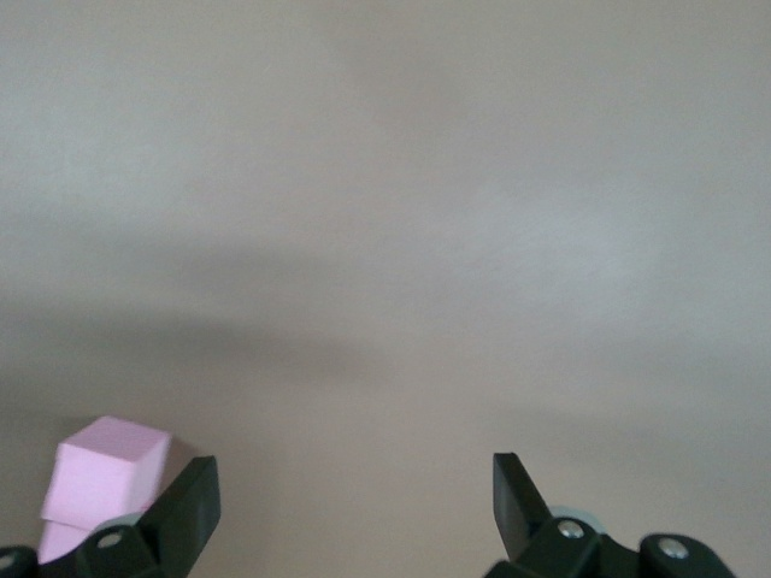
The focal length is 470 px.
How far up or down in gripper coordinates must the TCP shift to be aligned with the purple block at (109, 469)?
down: 3.7 in

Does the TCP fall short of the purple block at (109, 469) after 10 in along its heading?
no

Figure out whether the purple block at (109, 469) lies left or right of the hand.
left

